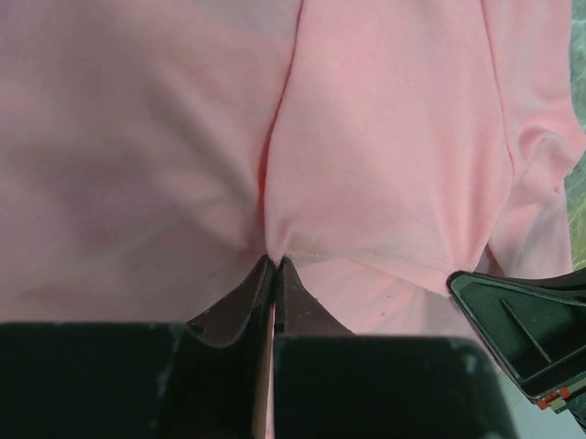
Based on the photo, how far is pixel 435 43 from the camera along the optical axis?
0.525 ft

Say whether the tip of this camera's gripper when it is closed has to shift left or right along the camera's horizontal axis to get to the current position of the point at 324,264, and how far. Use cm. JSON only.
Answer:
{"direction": "right", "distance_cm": 2.3}

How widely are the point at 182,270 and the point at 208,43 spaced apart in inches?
3.26

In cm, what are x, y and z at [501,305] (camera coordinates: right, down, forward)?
(13.7, 5.5, 23.2)

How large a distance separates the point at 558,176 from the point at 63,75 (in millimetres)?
306

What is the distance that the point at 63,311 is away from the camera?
0.12 metres

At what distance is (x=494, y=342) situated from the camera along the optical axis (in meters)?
0.23

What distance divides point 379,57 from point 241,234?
94 millimetres

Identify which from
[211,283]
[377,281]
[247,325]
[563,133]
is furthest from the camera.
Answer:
[563,133]

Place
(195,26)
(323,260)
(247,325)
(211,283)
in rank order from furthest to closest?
(323,260) → (211,283) → (195,26) → (247,325)

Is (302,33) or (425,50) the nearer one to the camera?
(302,33)

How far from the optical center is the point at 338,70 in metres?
0.14

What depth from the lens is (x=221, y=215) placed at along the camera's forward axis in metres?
0.14

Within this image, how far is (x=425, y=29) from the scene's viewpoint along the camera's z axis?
0.507ft

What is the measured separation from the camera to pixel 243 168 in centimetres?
13.7

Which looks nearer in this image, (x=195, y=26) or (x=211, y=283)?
(x=195, y=26)

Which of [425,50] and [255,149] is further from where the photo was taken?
[425,50]

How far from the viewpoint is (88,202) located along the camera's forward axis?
111 millimetres

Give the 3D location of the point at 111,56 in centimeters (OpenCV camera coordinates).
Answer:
(-5.0, -4.6, 9.8)

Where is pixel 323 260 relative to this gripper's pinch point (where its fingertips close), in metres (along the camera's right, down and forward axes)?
(0.022, 0.002, 0.036)

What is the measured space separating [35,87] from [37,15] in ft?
0.06

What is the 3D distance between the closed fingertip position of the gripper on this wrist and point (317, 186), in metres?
0.04

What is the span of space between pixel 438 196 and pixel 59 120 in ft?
0.60

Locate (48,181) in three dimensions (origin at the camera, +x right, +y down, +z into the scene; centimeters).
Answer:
(-7.0, -1.2, 10.3)

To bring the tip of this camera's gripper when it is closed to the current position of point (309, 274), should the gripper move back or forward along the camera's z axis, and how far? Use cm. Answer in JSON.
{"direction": "forward", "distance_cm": 3.6}

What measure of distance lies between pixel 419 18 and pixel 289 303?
13.3 centimetres

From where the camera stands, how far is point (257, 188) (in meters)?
0.14
